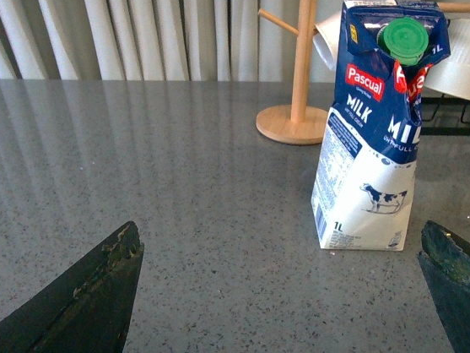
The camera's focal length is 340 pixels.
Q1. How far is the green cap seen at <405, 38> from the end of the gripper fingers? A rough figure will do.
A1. 19 centimetres

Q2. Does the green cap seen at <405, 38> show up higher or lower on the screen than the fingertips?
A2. higher

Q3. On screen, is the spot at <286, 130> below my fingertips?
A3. no

